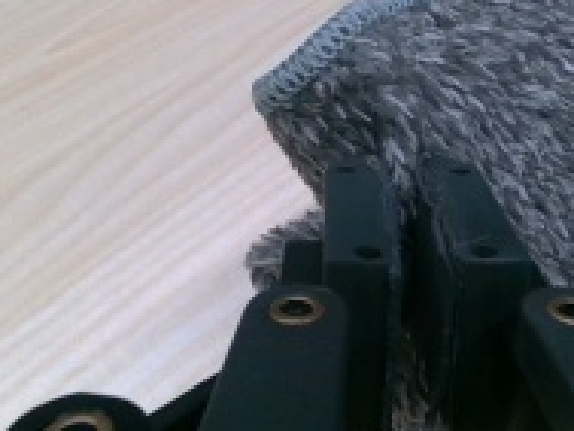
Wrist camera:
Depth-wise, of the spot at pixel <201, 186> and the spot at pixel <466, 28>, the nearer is the spot at pixel <466, 28>.
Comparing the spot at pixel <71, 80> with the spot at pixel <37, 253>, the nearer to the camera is the spot at pixel <37, 253>.
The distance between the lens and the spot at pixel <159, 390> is 18.4 cm.
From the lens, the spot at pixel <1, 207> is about 23.0 cm away.
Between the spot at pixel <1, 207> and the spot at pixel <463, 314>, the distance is 19.4 cm.
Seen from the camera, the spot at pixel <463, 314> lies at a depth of 7.4 cm.
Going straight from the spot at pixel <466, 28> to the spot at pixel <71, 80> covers 19.9 cm.
